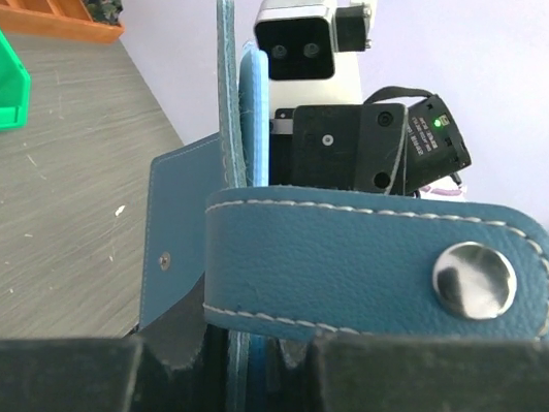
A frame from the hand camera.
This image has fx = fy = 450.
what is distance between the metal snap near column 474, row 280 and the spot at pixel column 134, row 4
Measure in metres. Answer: Approx. 0.983 m.
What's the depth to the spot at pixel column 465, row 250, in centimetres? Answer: Approx. 6.2 cm.
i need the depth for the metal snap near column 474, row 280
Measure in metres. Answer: Approx. 0.061 m.
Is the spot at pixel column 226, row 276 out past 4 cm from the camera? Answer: Yes.
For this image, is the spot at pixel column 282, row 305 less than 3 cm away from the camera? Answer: No.
